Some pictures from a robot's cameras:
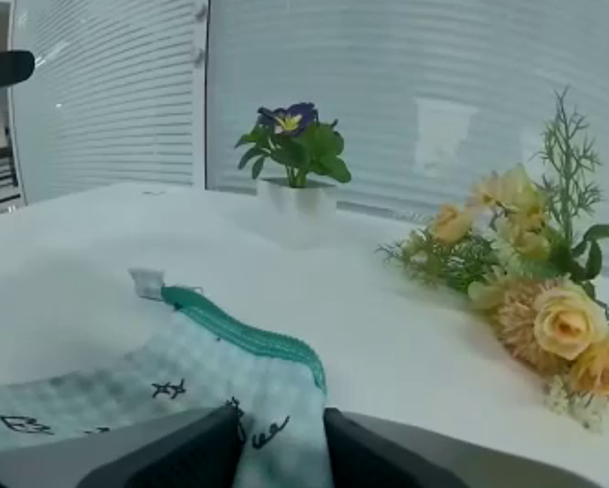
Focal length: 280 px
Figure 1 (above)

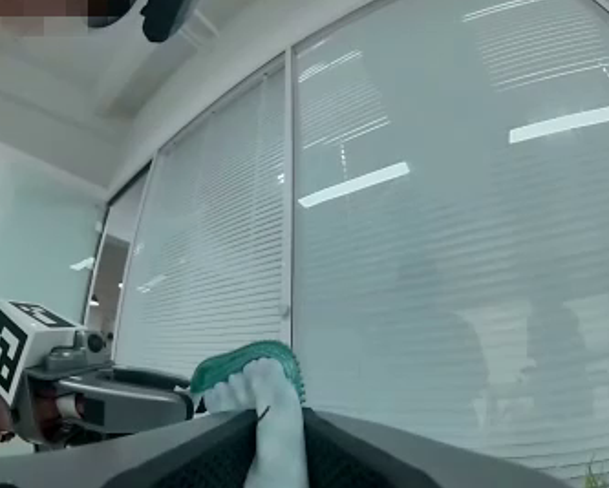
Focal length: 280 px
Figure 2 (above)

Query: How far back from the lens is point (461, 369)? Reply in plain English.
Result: It's about 43.7 centimetres away.
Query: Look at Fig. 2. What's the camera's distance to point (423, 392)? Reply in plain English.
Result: Around 45.8 centimetres.
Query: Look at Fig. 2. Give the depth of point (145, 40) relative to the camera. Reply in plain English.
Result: Point (145, 40) sits about 179.2 centimetres away.
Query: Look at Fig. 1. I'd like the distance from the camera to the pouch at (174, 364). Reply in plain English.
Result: About 12.2 centimetres.
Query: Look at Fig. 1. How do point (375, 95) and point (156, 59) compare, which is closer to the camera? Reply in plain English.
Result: Going with point (375, 95).
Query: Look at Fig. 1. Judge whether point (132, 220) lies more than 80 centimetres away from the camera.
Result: No.
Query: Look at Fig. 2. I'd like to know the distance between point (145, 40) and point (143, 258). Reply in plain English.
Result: The distance is about 188.6 centimetres.
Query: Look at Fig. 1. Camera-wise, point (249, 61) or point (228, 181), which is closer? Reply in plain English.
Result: That's point (249, 61).
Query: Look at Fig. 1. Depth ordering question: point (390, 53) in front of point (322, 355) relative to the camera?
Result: No.
